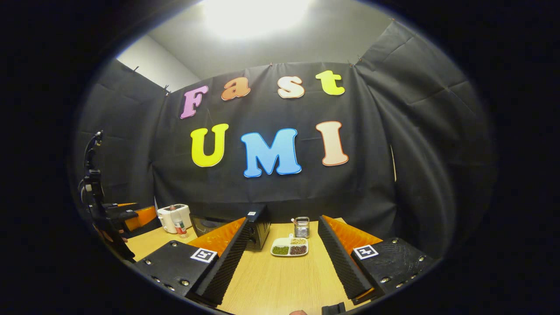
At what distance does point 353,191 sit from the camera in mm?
835

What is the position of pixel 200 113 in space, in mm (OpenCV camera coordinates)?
(-715, -476, 1032)

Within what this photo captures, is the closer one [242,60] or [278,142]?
[278,142]

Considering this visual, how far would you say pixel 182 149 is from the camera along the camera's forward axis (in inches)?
39.20

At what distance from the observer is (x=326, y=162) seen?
88.6 centimetres

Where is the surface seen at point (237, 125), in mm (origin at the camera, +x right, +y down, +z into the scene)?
(-321, -294, 976)

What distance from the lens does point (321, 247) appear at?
48.5 centimetres

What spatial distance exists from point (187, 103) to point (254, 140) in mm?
904

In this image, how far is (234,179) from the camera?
94.2 cm

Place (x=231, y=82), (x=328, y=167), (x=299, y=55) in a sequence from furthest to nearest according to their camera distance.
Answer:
(x=299, y=55) > (x=231, y=82) > (x=328, y=167)

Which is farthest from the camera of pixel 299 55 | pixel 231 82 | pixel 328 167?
pixel 299 55

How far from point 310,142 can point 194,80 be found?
9.836ft

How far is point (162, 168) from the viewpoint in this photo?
0.982m

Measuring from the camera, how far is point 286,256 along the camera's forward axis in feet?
1.466

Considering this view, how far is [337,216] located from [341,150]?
1.674ft

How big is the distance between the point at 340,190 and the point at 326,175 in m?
0.157

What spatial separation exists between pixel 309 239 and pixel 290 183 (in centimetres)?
43.1

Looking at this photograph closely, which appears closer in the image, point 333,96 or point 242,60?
point 333,96

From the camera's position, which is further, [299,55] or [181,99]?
[299,55]

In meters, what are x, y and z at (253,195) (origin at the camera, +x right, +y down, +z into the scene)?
(-0.184, 0.273, 0.913)

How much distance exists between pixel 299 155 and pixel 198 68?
2.992m

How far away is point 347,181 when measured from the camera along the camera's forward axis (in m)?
0.854

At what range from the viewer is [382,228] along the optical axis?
661 mm
